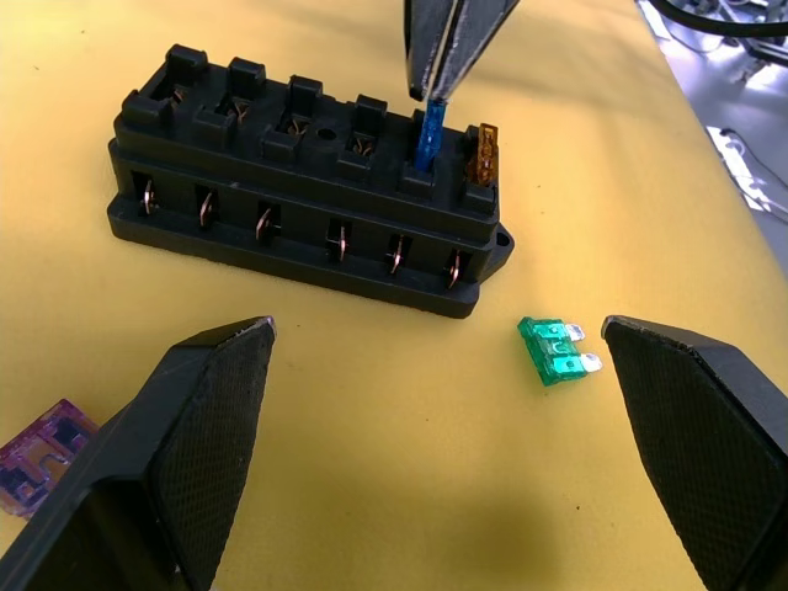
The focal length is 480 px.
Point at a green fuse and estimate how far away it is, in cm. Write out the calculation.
Pixel: (550, 339)
Opposite edges: (547, 319), (574, 378)
Size in pixels = sqrt((574 - 547)^2 + (378 - 319)^2) = 65 px
True size ≈ 1.7 cm
Depth = focal length * true size / size in pixels = 480 * 1.7 / 65 = 12.6 cm
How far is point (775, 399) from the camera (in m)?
0.07
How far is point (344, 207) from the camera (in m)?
0.12
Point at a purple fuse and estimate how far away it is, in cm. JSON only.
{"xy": [33, 461], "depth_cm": 8.5}
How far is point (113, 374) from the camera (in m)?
0.10
